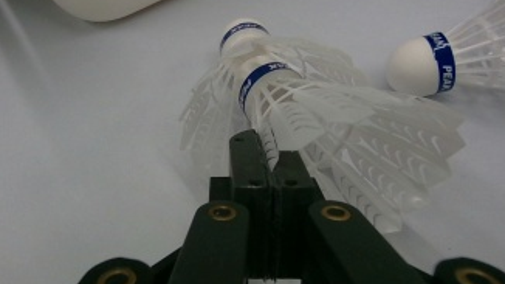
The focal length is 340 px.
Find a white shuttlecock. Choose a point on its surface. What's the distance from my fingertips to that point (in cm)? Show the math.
Where the fingertips would meet: pixel (255, 157), depth ≈ 11.2 cm
White shuttlecock: pixel (374, 137), depth ≈ 9.8 cm
Ahead = object depth − fingertip depth = 9.8 − 11.2 = -1.4 cm
Right of the fingertips ≈ 3.4 cm
Down from the fingertips ≈ -0.7 cm
Total distance = √(ahead² + right² + down²) = √((-1.4)² + 3.4² + (-0.7)²) = 3.7 cm
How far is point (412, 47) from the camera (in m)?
0.14
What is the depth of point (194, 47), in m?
0.18
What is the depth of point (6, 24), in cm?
20.7
